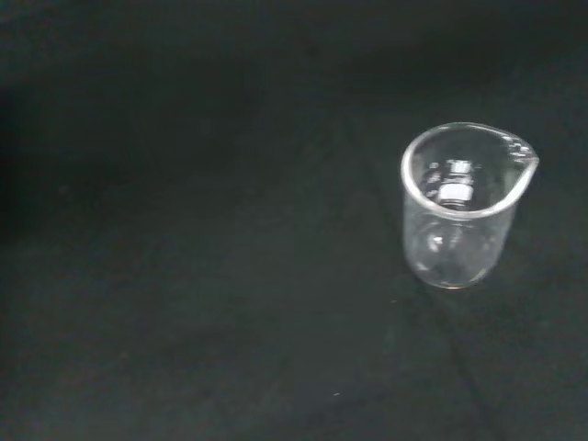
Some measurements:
3D dist the point at (252, 152) to the point at (442, 214) (centimetres): 16
3D dist the point at (384, 240) to the point at (401, 98) (centimetres): 11
3D dist the point at (344, 130) to the point at (271, 288) (centimetres): 12
camera range to the point at (442, 214) (centimetres): 24
the point at (344, 130) camera range (centimetres): 37
farther from camera (the point at (384, 240) vs the point at (252, 152)): point at (252, 152)
